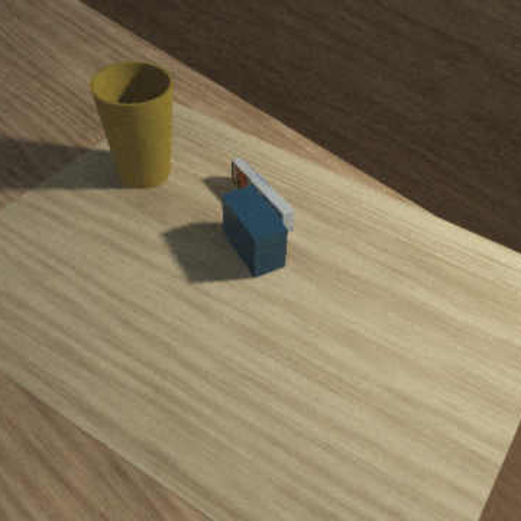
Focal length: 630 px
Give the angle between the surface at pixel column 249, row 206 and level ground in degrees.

0

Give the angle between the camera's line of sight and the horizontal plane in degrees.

47

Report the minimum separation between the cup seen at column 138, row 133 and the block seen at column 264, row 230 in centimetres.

9.3

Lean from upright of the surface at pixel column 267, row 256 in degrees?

0

